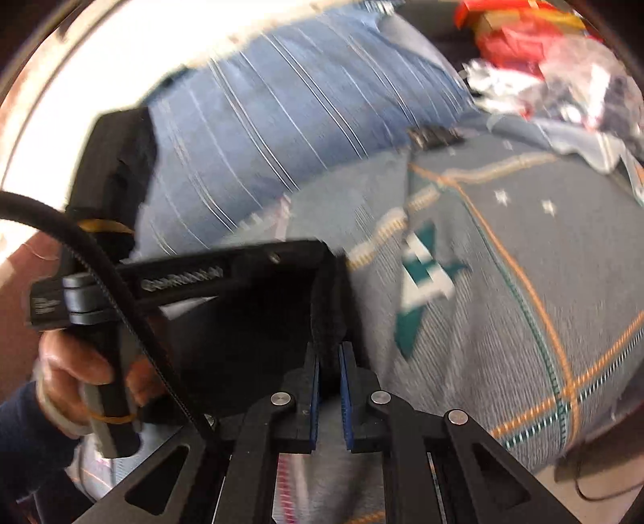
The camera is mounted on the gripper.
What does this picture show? A close-up from a gripper's camera shows its dark jaws in front of a striped blue pillow and grey patterned fabric, with a person's hand holding a black handle at the left.
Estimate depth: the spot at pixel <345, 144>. 17.4 in.
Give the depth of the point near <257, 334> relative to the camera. 7.3 in.
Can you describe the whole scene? Two dark gripper jaws reach up from the bottom of the view toward grey fabric decorated with stars, green and white shapes, and orange lines. A blue striped pillow lies behind it, and clear and red plastic packaging is piled at the upper right. On the left, a hand grips a black handle, and a black cable curves across the view.
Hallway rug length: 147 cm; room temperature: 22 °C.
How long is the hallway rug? The hallway rug is 147 cm long.
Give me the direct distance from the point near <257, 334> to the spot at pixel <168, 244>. 18.7 in.
